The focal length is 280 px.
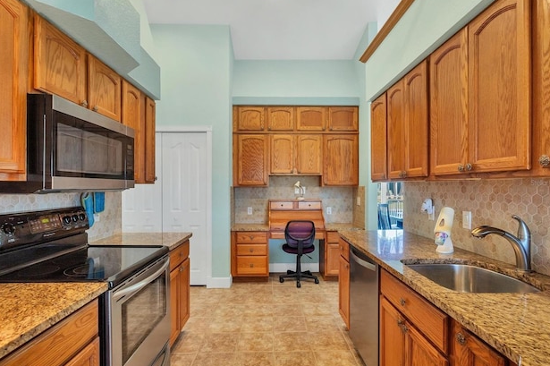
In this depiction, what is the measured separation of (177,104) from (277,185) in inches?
73.8

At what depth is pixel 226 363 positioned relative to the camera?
2217 mm

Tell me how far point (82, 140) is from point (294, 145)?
9.86 feet

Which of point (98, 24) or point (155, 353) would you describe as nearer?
point (98, 24)

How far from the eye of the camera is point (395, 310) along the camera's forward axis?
5.08 feet

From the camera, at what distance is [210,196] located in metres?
3.81

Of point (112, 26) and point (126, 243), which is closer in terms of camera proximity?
point (112, 26)

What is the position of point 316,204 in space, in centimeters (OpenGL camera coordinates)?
(65, -34, -444)

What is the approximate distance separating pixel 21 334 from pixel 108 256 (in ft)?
3.21

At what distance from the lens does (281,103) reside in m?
4.22

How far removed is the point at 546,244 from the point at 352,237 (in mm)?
1217

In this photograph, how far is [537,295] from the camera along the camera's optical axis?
1117 millimetres

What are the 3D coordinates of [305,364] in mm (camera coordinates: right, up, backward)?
(236, -1403, -2185)

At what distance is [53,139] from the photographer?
1307mm

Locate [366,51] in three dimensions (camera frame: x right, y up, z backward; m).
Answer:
(0.88, 1.26, -2.71)

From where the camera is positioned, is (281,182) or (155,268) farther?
(281,182)

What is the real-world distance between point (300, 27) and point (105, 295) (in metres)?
3.70

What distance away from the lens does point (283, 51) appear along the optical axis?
4172mm

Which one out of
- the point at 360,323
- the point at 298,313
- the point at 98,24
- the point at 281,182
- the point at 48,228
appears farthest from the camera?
the point at 281,182

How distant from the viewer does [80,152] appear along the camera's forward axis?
4.96ft

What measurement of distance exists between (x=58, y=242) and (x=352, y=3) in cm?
369

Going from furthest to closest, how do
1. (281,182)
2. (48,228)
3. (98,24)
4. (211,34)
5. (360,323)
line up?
(281,182) → (211,34) → (360,323) → (48,228) → (98,24)

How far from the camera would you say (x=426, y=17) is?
175 cm
